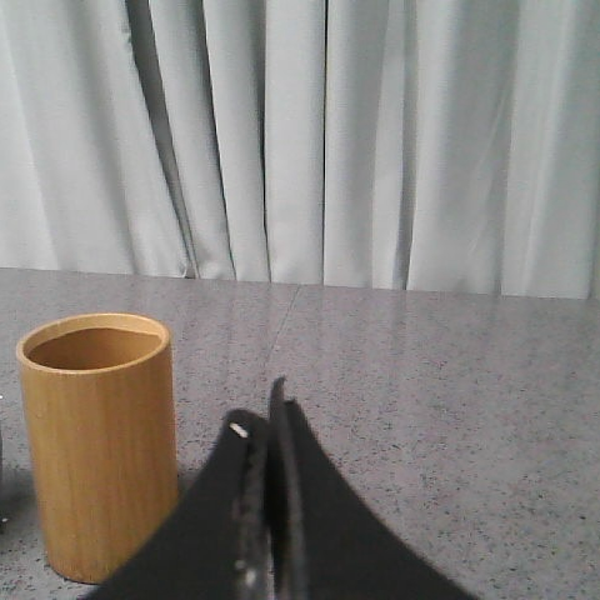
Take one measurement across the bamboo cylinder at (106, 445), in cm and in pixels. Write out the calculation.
Physical size ≈ 7.6 cm
Opposite edges: (32, 456), (174, 436)
Size in the image = √((174 - 32)² + (456 - 436)²) = 143 px
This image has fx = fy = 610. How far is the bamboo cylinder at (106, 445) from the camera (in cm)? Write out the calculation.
Depth = focal length × physical size / size in the image = 610 × 7.6 / 143 = 32.4 cm
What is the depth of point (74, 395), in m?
0.313
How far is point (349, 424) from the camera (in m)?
0.494
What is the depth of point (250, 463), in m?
0.091
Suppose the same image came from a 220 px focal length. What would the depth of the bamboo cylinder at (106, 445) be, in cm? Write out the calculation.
Depth = focal length × physical size / size in the image = 220 × 7.6 / 143 = 11.7 cm
